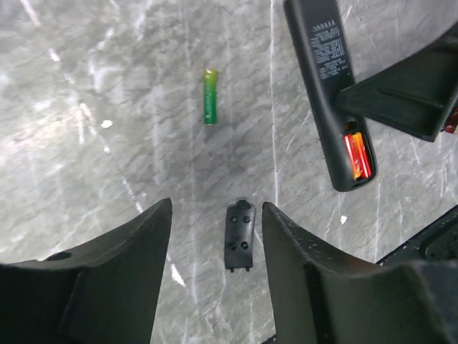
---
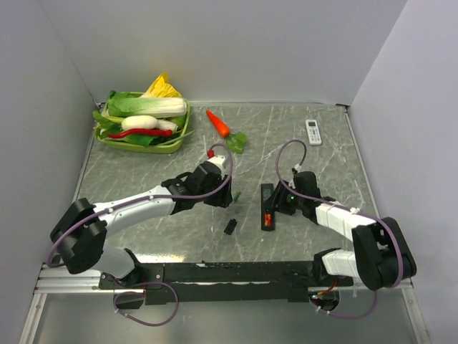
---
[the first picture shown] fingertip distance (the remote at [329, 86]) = 16.6 cm
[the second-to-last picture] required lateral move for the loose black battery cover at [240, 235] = Right
